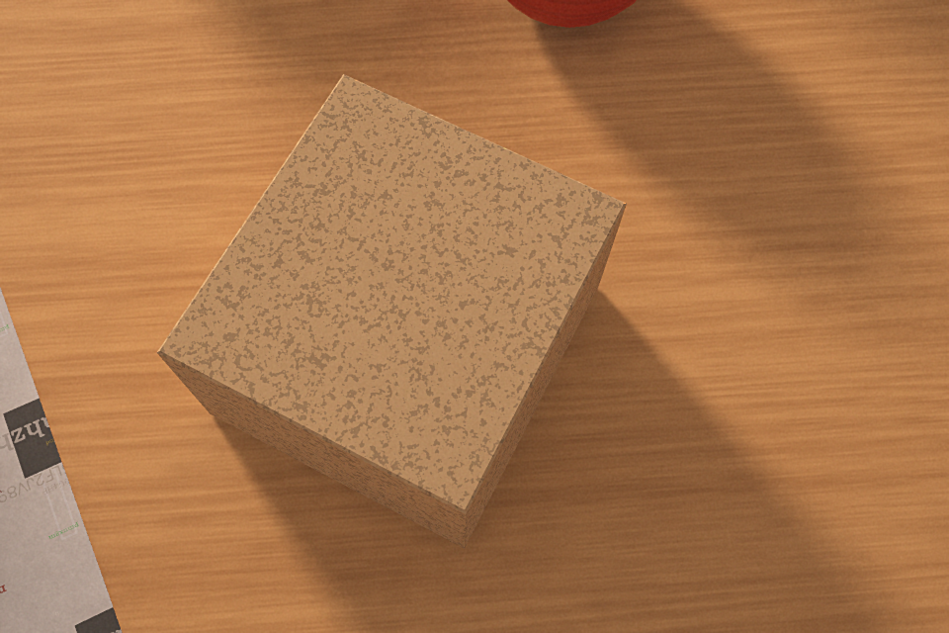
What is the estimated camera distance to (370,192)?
306 millimetres

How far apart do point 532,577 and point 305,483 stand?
0.083 meters

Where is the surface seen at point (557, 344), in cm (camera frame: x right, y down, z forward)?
(2.5, 0.9, 30.3)

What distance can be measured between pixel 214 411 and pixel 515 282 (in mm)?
118

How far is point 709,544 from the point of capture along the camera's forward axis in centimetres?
33.7

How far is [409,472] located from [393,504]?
0.053 metres

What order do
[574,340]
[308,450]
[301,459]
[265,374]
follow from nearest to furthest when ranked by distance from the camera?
[265,374], [308,450], [301,459], [574,340]

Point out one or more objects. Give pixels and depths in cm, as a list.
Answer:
- box [396, 306]: 29.3 cm

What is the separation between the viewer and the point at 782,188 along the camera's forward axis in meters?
0.386

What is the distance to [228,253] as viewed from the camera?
0.298m

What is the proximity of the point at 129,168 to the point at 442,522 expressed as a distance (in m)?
0.189

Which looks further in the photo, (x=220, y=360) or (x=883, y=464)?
(x=883, y=464)

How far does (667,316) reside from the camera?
1.201 ft

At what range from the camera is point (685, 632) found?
32.6 centimetres

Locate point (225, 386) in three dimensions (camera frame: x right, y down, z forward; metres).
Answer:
(-0.071, 0.020, 0.284)

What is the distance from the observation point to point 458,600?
12.94 inches

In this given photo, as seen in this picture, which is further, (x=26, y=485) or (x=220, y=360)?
(x=26, y=485)

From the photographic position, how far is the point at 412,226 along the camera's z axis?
30.2 centimetres
